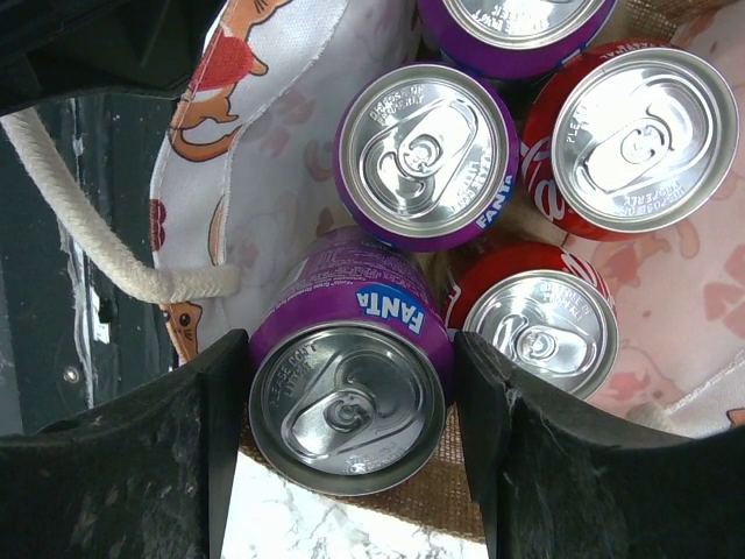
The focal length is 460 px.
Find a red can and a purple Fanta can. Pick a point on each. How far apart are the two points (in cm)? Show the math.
Red can: at (630, 134), depth ≈ 13.6 cm
Purple Fanta can: at (353, 349), depth ≈ 11.6 cm
Offset in the image plane ≈ 10.2 cm
Depth offset = 13.6 − 11.6 = 2.0 cm
Total distance = √(offset in the image plane² + depth offset²) = √(10.2² + 2.0²) = 10.4 cm
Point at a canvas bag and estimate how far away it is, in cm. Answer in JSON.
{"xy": [245, 192], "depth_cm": 15.8}
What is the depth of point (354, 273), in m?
0.134
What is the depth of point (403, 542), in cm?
33.1
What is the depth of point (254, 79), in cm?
13.2
